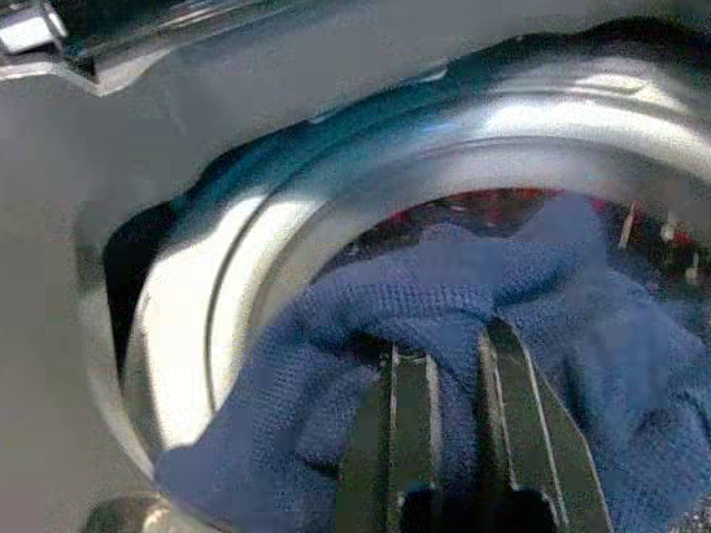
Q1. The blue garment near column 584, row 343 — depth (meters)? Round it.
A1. 0.10 metres

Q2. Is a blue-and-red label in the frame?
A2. no

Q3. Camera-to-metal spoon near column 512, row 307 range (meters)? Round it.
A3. not in the image

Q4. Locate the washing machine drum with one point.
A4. column 223, row 289

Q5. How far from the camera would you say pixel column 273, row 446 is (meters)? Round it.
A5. 0.10 metres

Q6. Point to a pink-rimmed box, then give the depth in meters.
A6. pink-rimmed box not found

